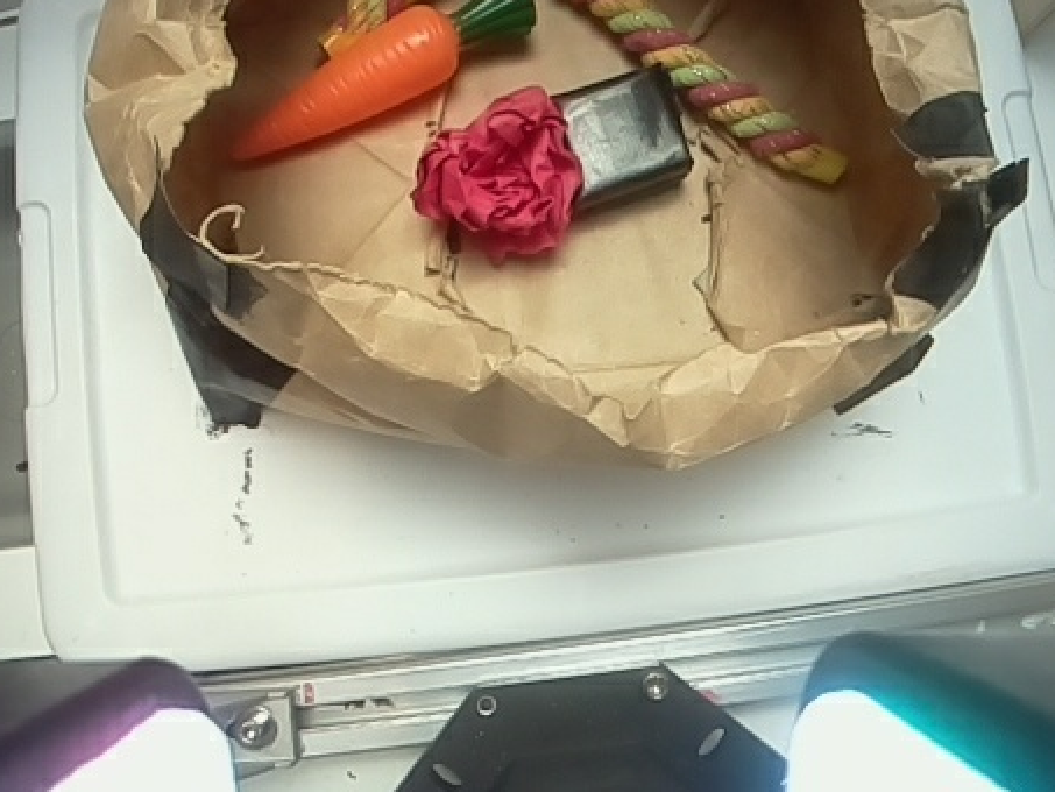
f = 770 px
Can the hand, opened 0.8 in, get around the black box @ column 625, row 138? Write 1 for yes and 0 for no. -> 0
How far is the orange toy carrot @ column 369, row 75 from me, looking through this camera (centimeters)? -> It's 28 cm away.
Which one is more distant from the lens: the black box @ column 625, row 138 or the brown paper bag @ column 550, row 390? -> The black box is more distant.
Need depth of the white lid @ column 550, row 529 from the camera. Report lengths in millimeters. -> The depth is 282 mm.
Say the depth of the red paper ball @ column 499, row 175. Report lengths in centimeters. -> The depth is 26 cm.
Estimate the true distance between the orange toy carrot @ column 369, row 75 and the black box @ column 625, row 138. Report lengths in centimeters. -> It's about 10 cm.
